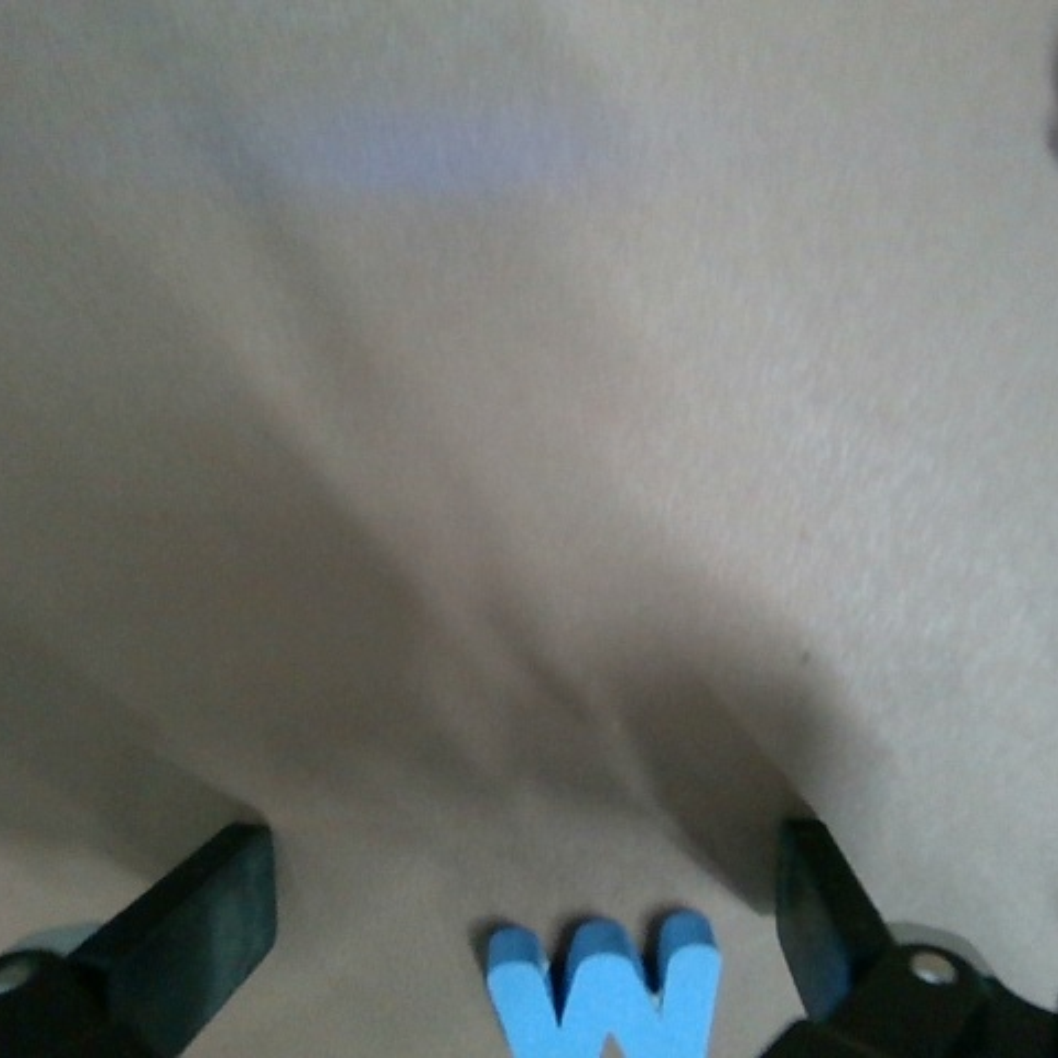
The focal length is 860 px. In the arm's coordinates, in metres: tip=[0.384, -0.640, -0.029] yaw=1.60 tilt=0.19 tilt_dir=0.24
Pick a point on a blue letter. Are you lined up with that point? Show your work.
Blue letter: at (605, 992)
Going straight down, the gripper lands at: (526, 861)
Gap right in the image ≈ 0.014 m
Gap up in the image ≈ -0.005 m
Image right, in the arm's axes = (cos(yaw), sin(yaw)) = (cos(1.60), sin(1.60)) = (-0.029, 1.000)
Image up, in the arm's axes = (-sin(yaw), cos(yaw)) = (-1.000, -0.029)
Move = gap right × image right + gap up × image up = 0.014 × (-0.029, 1.000) + (-0.005) × (-1.000, -0.029) = (0.005, 0.014) m
New position = tip + move = (0.384, -0.640) + (0.005, 0.014) = (0.389, -0.626) m
Length of the move = √(0.005² + 0.014²) = 0.015 m
Lined up (within 0.02 m)? 0.015 < 0.02, so yes
